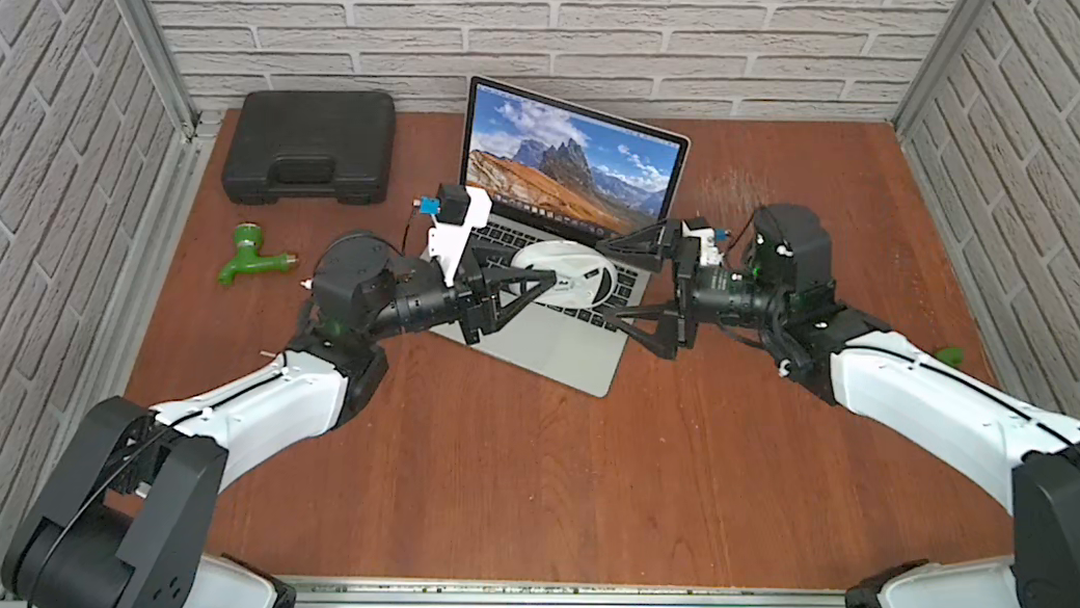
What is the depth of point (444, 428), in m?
0.912
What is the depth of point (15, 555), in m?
0.443
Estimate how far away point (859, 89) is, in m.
1.221
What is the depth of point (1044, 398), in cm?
94.5
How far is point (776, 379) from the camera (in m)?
0.949
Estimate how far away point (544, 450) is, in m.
0.886
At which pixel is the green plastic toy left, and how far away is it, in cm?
(249, 257), 103.5 cm
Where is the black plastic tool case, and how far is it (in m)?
(285, 137), 1.131 m
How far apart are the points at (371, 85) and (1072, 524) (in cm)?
102.1
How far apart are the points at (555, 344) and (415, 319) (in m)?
0.301
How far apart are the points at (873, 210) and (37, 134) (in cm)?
113.0
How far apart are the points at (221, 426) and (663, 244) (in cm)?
42.1
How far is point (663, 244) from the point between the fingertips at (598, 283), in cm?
10.2
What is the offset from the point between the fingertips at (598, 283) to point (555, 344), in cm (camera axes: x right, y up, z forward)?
-3.6, -9.8, 16.5
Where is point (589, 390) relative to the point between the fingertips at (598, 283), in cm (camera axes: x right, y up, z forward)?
0.4, -14.8, 13.0
